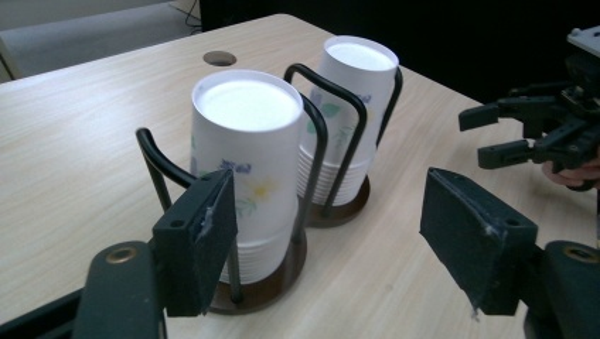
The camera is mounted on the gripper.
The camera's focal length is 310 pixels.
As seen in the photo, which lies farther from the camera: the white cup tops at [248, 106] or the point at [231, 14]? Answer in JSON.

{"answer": "point at [231, 14]"}

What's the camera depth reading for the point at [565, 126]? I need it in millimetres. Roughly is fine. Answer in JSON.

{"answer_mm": 271}

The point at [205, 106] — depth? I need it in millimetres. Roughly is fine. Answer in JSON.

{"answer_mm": 147}

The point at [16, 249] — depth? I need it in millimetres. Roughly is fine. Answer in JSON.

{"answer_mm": 219}

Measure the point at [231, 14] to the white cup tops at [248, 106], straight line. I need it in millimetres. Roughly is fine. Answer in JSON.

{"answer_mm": 1373}

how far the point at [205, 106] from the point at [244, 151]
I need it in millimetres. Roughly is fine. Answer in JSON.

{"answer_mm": 30}

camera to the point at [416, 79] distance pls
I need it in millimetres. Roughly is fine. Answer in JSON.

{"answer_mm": 525}

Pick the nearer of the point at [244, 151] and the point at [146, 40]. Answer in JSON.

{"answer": "point at [244, 151]"}

